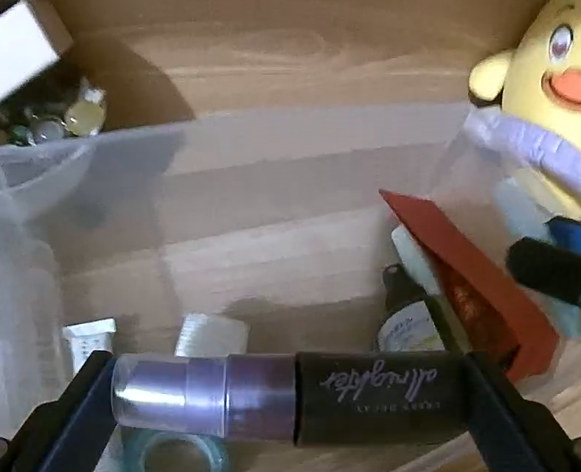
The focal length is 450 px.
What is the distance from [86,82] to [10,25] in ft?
0.202

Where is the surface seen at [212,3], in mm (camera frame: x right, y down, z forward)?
(-47, -139, 243)

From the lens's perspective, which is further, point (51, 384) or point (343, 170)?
point (343, 170)

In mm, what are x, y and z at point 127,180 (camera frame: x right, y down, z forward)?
(-72, -25, 190)

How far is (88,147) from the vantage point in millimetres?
169

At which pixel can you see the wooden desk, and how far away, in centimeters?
(292, 53), 28.7 centimeters

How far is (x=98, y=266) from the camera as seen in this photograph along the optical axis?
21.7 centimetres

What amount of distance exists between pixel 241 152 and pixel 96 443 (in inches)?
5.77

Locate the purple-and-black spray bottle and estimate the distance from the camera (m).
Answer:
[292,397], 0.101 m

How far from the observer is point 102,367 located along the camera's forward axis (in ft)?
0.327

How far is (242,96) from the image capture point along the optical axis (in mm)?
301

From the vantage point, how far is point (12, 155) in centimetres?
15.6

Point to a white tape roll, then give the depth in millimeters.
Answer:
[211, 334], 161 millimeters

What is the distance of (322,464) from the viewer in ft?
0.565

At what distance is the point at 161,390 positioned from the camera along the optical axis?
0.100 metres

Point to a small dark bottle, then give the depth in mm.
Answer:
(402, 318), 183 mm

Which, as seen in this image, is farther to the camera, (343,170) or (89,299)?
(343,170)

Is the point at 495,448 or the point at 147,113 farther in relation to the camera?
the point at 147,113

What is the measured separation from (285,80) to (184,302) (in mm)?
172

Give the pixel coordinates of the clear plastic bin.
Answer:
(56, 230)

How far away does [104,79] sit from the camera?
10.08 inches

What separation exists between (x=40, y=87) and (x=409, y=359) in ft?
0.703

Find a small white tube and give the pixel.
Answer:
(89, 340)
